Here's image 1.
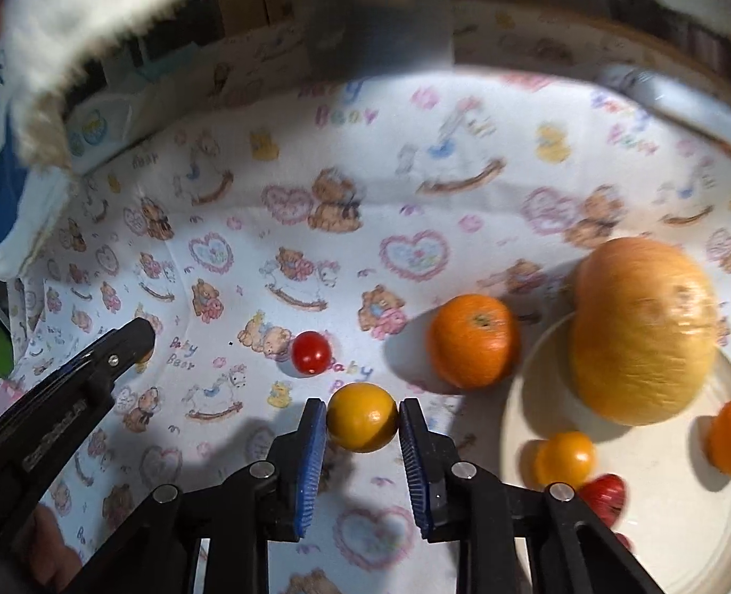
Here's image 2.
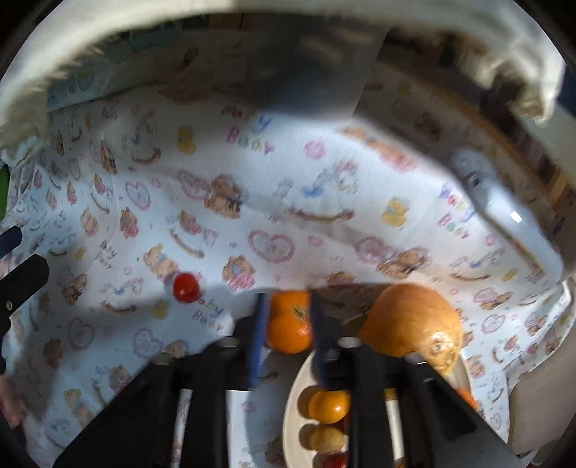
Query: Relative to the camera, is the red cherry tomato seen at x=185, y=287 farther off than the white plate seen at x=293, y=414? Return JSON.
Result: {"estimate": true}
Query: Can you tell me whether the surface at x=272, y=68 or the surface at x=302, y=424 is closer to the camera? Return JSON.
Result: {"estimate": "surface at x=272, y=68"}
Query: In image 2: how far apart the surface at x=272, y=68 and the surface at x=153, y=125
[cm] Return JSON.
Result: {"estimate_cm": 8.5}
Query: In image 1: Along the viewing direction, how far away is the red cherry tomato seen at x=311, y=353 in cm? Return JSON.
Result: {"estimate_cm": 17.8}
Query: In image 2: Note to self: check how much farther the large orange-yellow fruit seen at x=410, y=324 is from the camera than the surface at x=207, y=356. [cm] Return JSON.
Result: {"estimate_cm": 3.4}
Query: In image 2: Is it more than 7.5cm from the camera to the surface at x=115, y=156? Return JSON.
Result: {"estimate": true}
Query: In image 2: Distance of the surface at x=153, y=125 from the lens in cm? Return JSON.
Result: {"estimate_cm": 11.2}
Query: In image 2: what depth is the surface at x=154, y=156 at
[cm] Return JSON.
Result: {"estimate_cm": 12.8}
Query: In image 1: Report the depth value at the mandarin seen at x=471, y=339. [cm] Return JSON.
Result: {"estimate_cm": 14.5}
